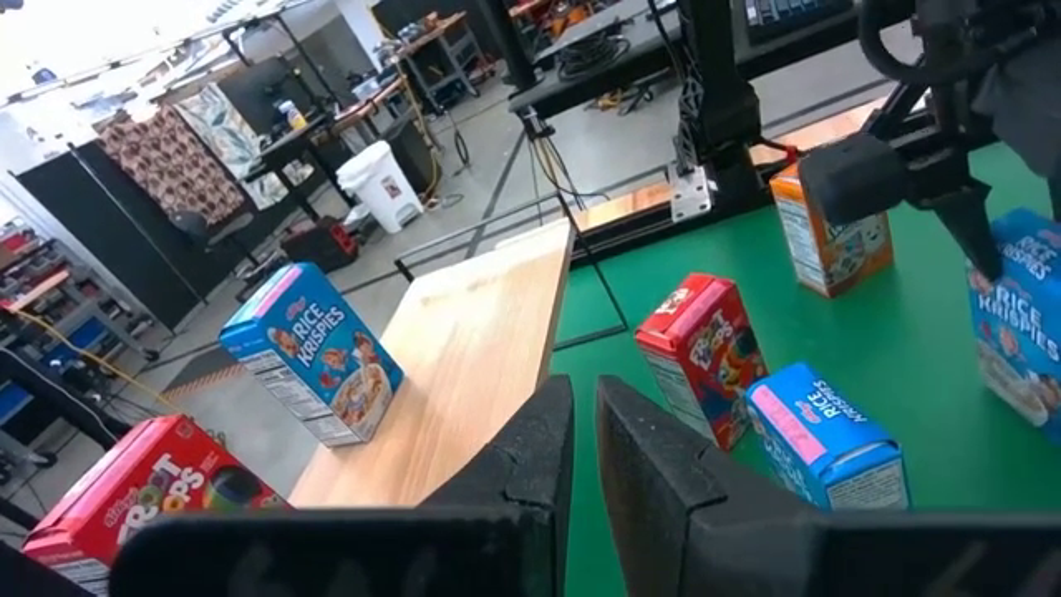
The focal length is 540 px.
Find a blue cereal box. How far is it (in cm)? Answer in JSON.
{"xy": [295, 337], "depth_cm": 36.5}
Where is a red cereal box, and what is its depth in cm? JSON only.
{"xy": [693, 337], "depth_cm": 37.1}
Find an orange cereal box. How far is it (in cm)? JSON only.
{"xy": [841, 254], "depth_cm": 47.3}
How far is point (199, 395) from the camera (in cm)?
345.8
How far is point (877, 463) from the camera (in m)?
0.244
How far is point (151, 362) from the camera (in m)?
4.366
